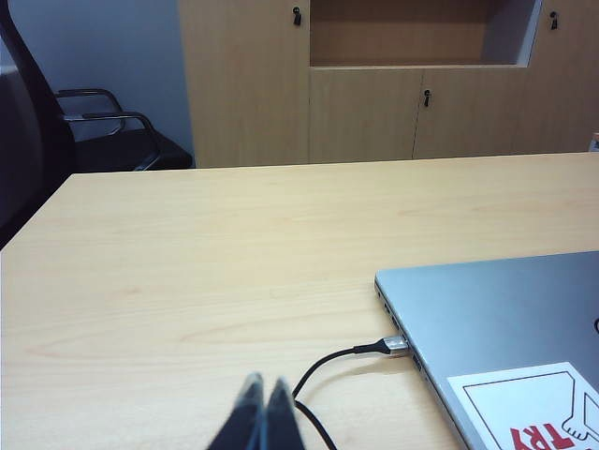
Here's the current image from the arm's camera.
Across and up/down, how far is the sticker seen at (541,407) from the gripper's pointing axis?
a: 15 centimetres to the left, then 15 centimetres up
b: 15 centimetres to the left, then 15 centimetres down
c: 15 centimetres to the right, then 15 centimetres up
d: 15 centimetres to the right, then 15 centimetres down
d

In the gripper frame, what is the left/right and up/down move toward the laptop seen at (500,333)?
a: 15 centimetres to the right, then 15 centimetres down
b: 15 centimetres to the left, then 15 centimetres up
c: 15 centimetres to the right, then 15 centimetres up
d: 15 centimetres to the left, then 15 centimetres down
a

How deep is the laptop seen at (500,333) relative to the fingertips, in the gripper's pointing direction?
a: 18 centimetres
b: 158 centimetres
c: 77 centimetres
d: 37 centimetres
a

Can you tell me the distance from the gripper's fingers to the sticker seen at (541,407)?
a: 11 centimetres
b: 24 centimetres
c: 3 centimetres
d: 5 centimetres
b

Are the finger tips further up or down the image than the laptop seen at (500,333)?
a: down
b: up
a

